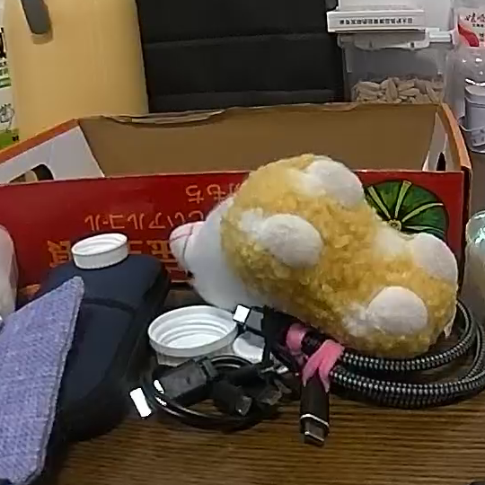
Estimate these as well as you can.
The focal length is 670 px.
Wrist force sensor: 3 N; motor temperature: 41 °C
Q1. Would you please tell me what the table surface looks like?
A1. Brown with a wood grain

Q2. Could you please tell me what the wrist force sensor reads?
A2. The wrist force sensor reads 3 N.

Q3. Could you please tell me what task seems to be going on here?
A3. No task is clearly under way, but the scene may be set up for picking up or sorting items on a cluttered table.

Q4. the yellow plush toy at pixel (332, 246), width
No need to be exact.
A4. Approximately 0.05m.

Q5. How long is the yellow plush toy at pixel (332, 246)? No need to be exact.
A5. Roughly 0.10m.

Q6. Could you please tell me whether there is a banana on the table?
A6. No, there isn't.

